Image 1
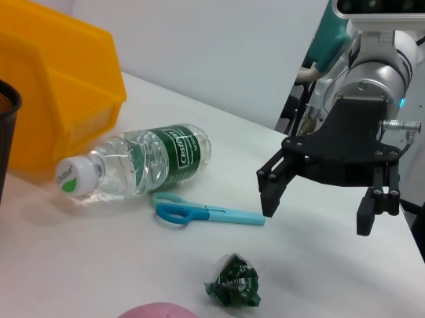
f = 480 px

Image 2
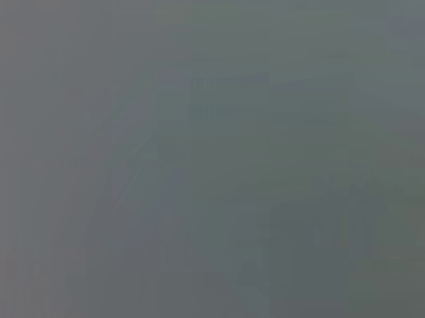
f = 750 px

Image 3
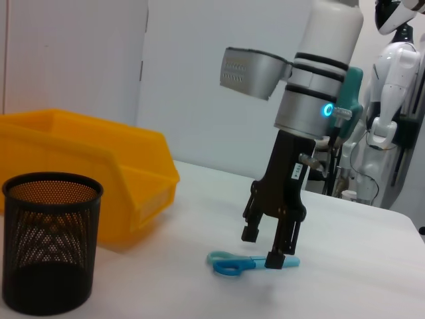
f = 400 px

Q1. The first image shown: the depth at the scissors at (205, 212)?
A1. Measured from the camera, the scissors at (205, 212) is 18.2 inches away.

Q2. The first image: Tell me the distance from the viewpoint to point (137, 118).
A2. Measured from the camera, point (137, 118) is 25.7 inches away.

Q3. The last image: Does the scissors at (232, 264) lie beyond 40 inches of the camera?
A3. no

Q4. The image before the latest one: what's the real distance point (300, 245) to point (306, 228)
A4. The segment joining point (300, 245) and point (306, 228) has a length of 0.3 inches.

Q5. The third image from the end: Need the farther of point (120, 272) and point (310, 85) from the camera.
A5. Of point (120, 272) and point (310, 85), the more distant from the viewpoint is point (310, 85).

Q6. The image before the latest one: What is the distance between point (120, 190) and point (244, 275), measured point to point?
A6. Measured point to point, point (120, 190) and point (244, 275) are 2.6 inches apart.

